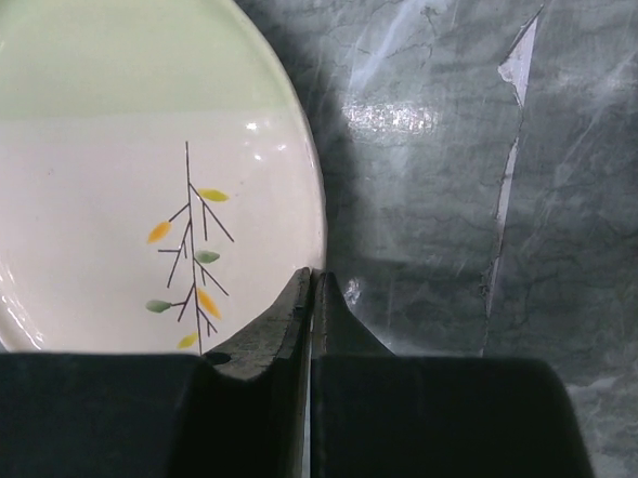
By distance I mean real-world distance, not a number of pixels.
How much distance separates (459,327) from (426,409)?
13.7cm

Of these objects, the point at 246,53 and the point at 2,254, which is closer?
the point at 246,53

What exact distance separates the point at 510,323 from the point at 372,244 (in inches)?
2.28

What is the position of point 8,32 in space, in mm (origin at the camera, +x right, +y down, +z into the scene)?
(-142, -94, 194)

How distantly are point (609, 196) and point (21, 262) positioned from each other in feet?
0.906

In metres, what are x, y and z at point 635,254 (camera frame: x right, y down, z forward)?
(0.103, 0.005, 0.135)

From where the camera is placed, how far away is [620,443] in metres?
0.149

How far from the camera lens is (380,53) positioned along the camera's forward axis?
0.484 feet

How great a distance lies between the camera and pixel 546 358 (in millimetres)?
151

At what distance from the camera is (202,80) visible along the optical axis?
0.165 meters

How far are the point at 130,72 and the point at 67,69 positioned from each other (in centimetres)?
3.6

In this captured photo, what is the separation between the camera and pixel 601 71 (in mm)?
127

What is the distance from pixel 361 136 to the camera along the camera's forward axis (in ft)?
0.512

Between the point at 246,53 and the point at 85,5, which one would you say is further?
the point at 85,5

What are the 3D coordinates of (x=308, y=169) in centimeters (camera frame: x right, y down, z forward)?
(-0.4, -2.5, 15.4)

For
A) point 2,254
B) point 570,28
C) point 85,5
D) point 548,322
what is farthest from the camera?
point 2,254

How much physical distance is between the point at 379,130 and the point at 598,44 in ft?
0.237

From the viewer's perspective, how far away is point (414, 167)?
15.2cm

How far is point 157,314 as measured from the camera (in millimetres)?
202

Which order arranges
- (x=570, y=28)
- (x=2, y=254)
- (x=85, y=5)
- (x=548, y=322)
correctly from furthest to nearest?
1. (x=2, y=254)
2. (x=85, y=5)
3. (x=548, y=322)
4. (x=570, y=28)

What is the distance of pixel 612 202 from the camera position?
13.4cm

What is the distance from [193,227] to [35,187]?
98mm
